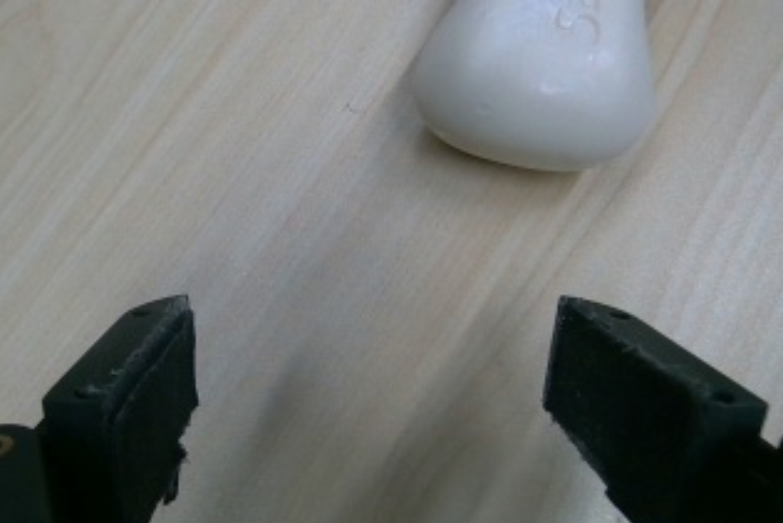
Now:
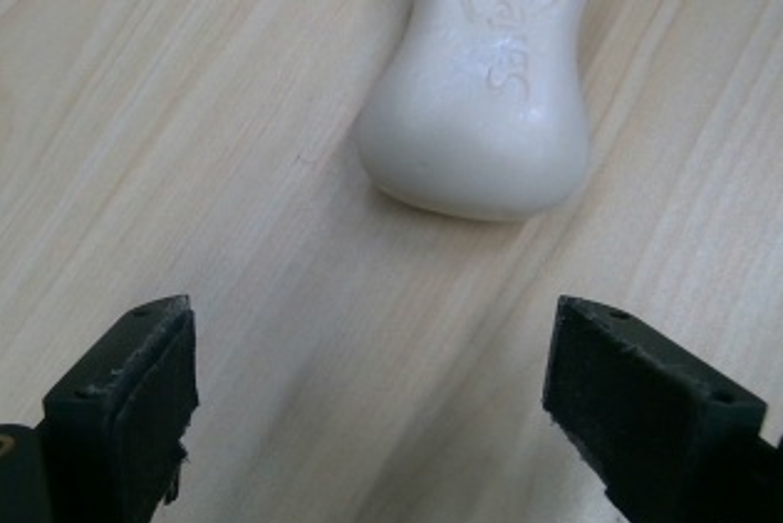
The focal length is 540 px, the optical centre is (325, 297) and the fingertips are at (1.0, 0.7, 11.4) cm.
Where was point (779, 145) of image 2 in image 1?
out of view
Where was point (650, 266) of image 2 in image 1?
[706, 226]
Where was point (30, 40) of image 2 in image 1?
out of view
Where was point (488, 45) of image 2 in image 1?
out of view
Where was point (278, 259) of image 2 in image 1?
[324, 204]
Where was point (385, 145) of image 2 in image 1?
[445, 85]
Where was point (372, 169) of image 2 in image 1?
[429, 112]
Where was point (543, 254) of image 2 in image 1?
[596, 210]
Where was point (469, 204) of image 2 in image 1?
[528, 151]
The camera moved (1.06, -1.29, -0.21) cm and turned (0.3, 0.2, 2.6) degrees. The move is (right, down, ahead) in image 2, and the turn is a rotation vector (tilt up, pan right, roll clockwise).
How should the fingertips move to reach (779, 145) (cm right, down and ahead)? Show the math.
Match in image 1: out of view, so can't triangulate
Depth by eye ≈ 13.4 cm
Right of the camera = (x - centre x) * depth / focal length = (779 - 325) * 13.4 / 540 = 11.3 cm
Down from the camera = (y - centre y) * depth / focal length = (145 - 297) * 13.4 / 540 = -3.8 cm
Offset = (right, down, depth) - fingertips = (11.3, -3.8, 13.4) - (1.0, 0.7, 11.4) = (10.3, -4.5, 2.0) cm
Between the fingers? no
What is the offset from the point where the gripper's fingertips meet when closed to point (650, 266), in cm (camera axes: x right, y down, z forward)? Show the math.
Match in image 1: (706, 226)
Lens distortion: small
Corrected for the turn = (706, 226) rotated by (-0.3, -0.2, -2.6) degrees = (699, 212)
Parallax in y = 212 - 266 = -54 px
Pixels from centre = 212 - 297 = -85 px
Depth = (focal length * move down - pixels from centre * move ahead) / parallax = (540 * (-1.29) - (-85) * (-0.21)) / (-54) = (-696.6 - 17.85) / (-54) = -714.45 / (-54) = 13.2 cm
Right of the camera = (x - centre x) * depth / focal length = (650 - 325) * 13.2 / 540 = 7.9 cm
Down from the camera = (y - centre y) * depth / focal length = (266 - 297) * 13.2 / 540 = -0.8 cm
Offset = (right, down, depth) - fingertips = (7.9, -0.8, 13.2) - (1.0, 0.7, 11.4) = (6.9, -1.5, 1.8) cm
Between the fingers? no
